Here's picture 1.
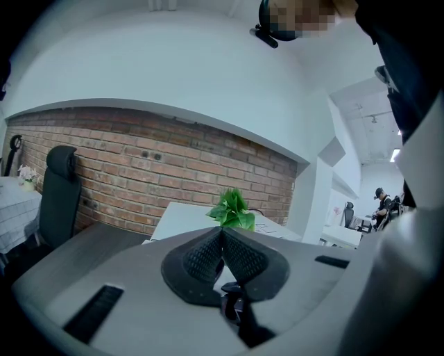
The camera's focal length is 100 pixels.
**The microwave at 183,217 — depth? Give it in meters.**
Somewhere near 0.300 m.

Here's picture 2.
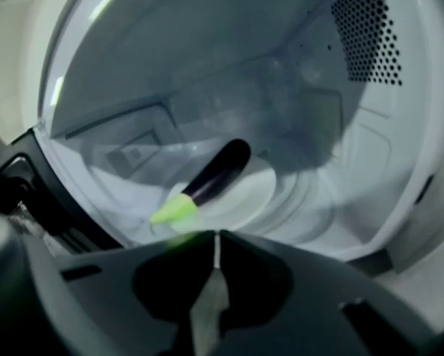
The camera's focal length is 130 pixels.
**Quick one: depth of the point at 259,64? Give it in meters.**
Roughly 0.179 m from the viewpoint.

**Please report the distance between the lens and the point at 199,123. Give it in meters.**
About 0.289 m.

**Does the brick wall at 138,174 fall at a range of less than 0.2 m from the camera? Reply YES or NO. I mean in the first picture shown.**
NO

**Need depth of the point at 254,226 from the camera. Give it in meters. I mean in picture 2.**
Its depth is about 0.121 m.

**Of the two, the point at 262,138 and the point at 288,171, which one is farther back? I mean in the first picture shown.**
It would be the point at 288,171.

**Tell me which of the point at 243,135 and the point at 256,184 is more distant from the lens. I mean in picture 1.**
I'd go with the point at 256,184.

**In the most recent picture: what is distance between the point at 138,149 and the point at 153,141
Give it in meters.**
Best guess: 0.045 m.

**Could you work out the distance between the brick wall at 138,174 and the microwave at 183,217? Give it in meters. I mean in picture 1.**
The distance is about 0.385 m.

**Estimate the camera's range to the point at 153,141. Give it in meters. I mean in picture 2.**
It's 0.259 m away.

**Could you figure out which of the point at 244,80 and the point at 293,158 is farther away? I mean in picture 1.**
I'd go with the point at 293,158.

